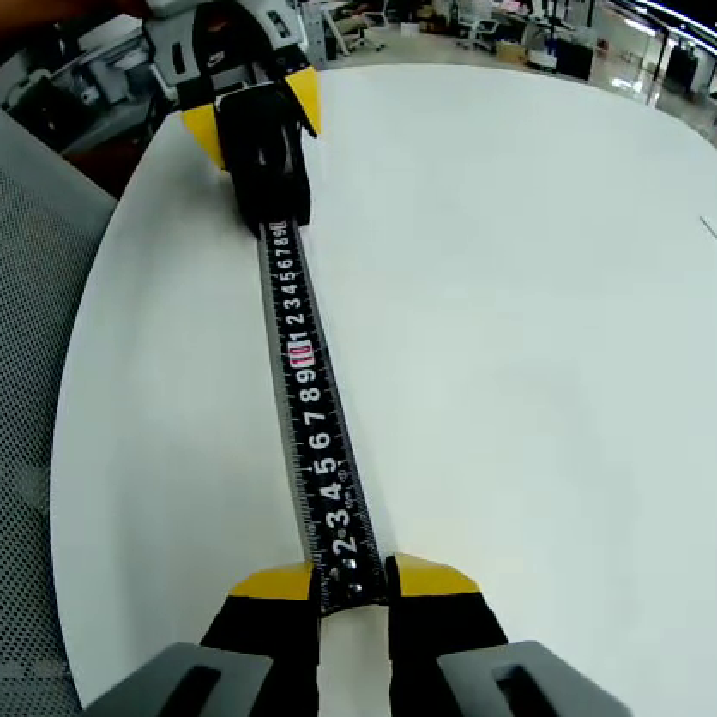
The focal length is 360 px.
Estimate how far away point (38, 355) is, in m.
0.188
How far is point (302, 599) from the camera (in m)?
0.079
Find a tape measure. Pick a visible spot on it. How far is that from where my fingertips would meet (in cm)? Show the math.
Where the fingertips would meet: at (357, 559), depth ≈ 12.5 cm
Tape measure: at (328, 500), depth ≈ 12.9 cm
Forward = object depth - fingertip depth = 12.9 - 12.5 = 0.4 cm
Right of the fingertips ≈ -1.1 cm
Down from the fingertips ≈ -2.3 cm
Straight-line distance = √(forward² + right² + down²) = √(0.4² + (-1.1)² + (-2.3)²) = 2.6 cm
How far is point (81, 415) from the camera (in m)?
0.166
